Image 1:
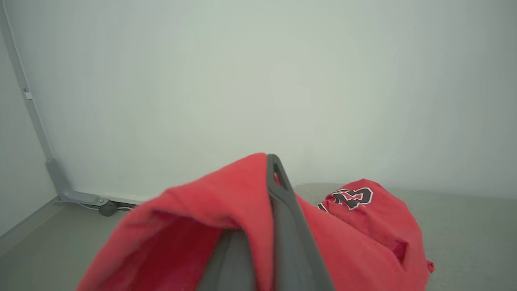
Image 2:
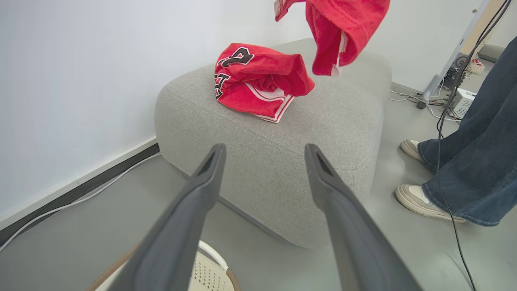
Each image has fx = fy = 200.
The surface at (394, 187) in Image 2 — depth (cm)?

72.2

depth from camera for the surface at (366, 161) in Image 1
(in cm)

58.7

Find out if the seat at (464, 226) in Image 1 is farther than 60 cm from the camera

no

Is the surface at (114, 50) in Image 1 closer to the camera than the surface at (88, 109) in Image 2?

no

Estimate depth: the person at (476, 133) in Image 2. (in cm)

52.6

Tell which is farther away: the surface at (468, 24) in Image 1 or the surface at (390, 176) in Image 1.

surface at (390, 176) in Image 1

